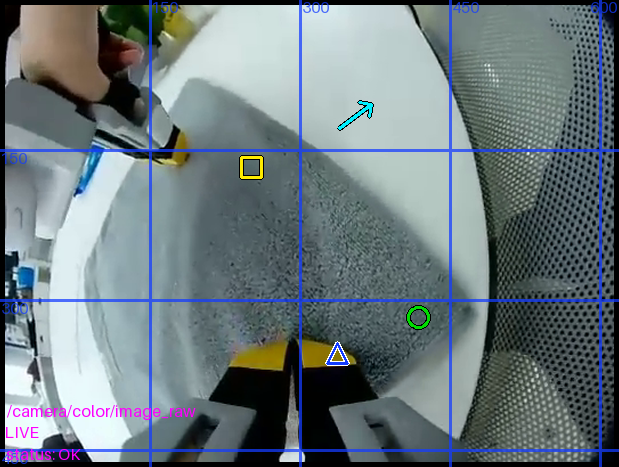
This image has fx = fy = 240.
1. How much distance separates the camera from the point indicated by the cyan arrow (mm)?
143 mm
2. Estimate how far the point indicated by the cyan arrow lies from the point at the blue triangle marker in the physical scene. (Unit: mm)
150 mm
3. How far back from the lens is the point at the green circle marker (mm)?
99 mm
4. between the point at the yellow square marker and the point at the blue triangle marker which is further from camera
the point at the yellow square marker
